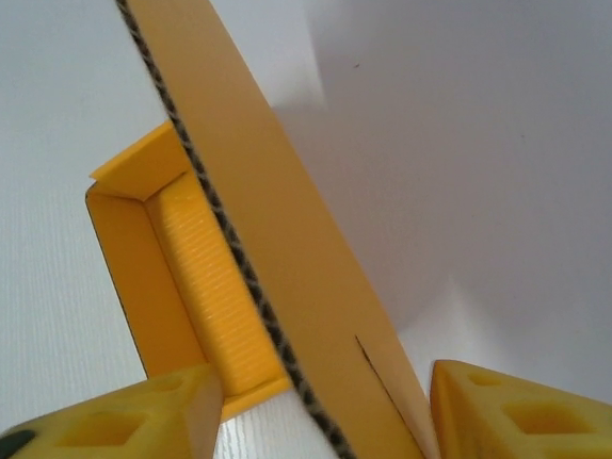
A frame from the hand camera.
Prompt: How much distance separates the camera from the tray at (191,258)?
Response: 246mm

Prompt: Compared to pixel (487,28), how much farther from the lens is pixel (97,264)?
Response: 50mm

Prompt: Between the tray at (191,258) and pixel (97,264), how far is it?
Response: 68mm

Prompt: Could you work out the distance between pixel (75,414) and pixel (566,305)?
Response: 196mm

